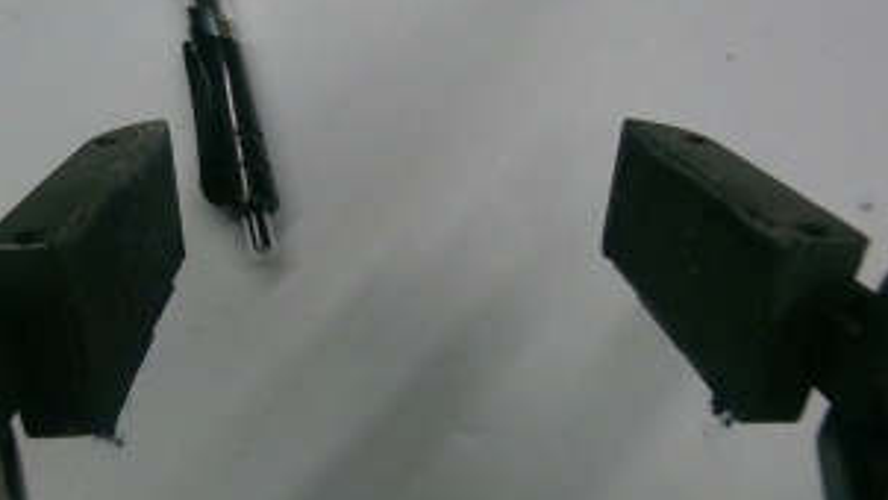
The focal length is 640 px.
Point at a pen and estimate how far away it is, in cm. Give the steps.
Position in the image: (219, 83)
Opposite edges: (184, 56), (239, 45)
Apparent span = √((239 - 184)² + (56 - 45)²) = 56 px
Physical span ≈ 1.3 cm
Distance = focal length × physical span / apparent span = 640 × 1.3 / 56 = 14.9 cm
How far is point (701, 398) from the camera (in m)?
0.125
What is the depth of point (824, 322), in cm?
7.4
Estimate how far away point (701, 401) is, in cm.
12.5
